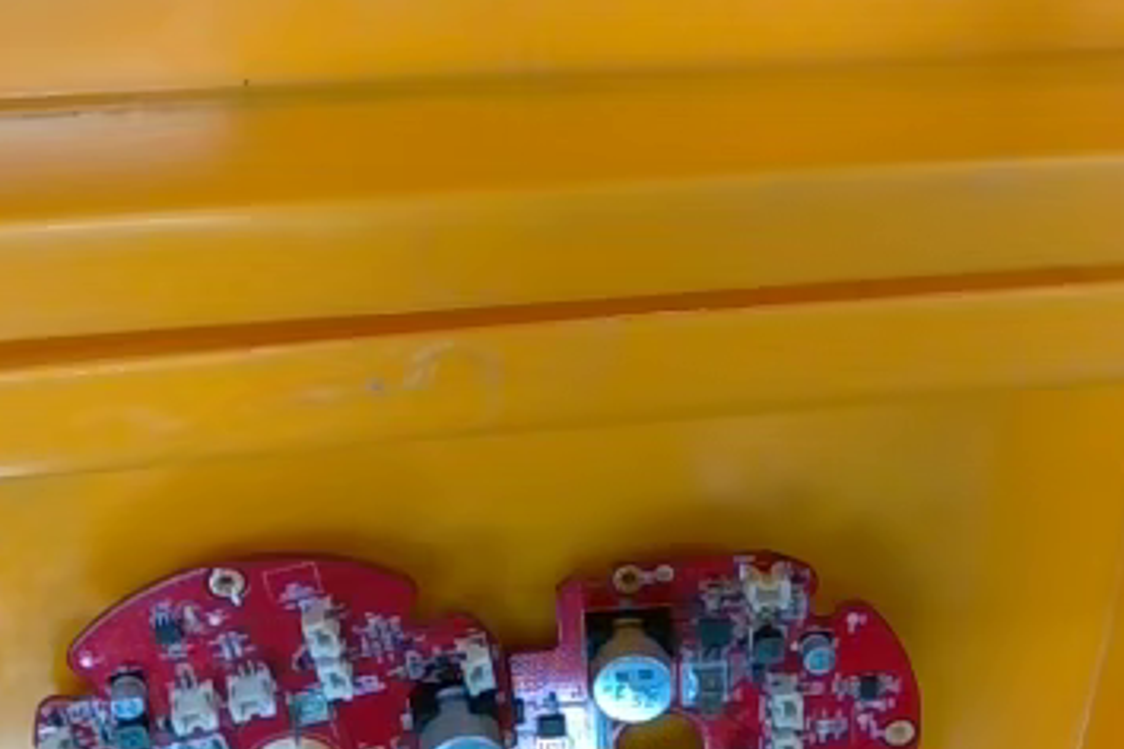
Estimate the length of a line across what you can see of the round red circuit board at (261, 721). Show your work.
True size ≈ 9.0 cm
Opposite edges: (36, 718), (509, 725)
Size in the image = √((509 - 36)² + (725 - 718)²) = 473 px
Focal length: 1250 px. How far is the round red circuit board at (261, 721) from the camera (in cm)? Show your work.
Depth = focal length · true size / size in the image = 1250 · 9.0 / 473 = 23.8 cm
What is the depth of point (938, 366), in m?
0.170
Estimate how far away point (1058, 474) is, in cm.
25.4
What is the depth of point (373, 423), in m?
0.162
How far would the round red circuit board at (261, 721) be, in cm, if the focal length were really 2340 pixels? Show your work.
Depth = focal length · true size / size in the image = 2340 · 9.0 / 473 = 44.5 cm
